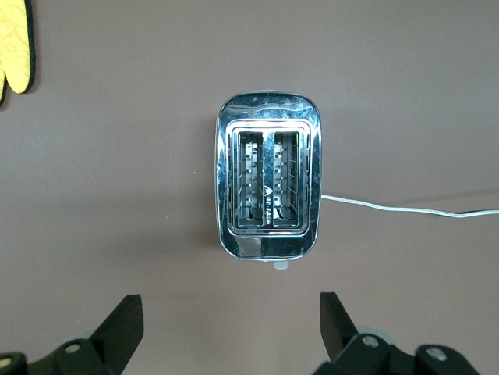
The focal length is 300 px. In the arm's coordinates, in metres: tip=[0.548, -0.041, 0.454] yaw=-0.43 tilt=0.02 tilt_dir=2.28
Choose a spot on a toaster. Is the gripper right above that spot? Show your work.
Toaster: pixel (269, 183)
Going straight down, the gripper lands at: (246, 204)
Error right in the picture ≈ 0.034 m
Error up in the picture ≈ 0.038 m
Picture right, in the arm's axes = (cos(yaw), sin(yaw)) = (cos(-0.43), sin(-0.43)) = (0.909, -0.417)
Picture up, in the arm's axes = (-sin(yaw), cos(yaw)) = (0.417, 0.909)
Move = error right × picture right + error up × picture up = 0.034 × (0.909, -0.417) + 0.038 × (0.417, 0.909) = (0.047, 0.020) m
Goal = tip + move = (0.548, -0.041) + (0.047, 0.020) = (0.595, -0.021) m
Length of the move = √(0.047² + 0.020²) = 0.051 m
Lined up (within 0.02 m)? 0.051 ≥ 0.02, so no
